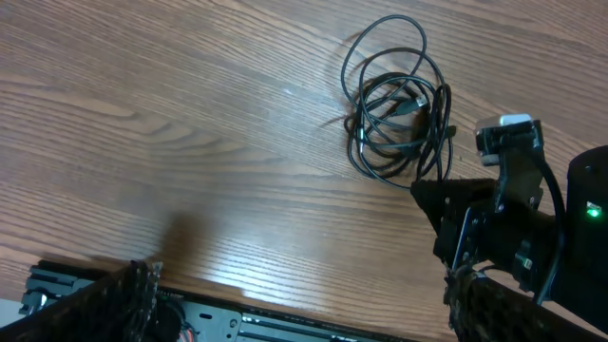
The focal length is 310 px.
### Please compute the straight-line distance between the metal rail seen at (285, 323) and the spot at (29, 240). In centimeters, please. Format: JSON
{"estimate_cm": 32.8}

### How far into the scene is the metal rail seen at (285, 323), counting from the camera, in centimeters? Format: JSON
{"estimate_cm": 41.0}

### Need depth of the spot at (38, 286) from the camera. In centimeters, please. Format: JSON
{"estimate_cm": 35.4}

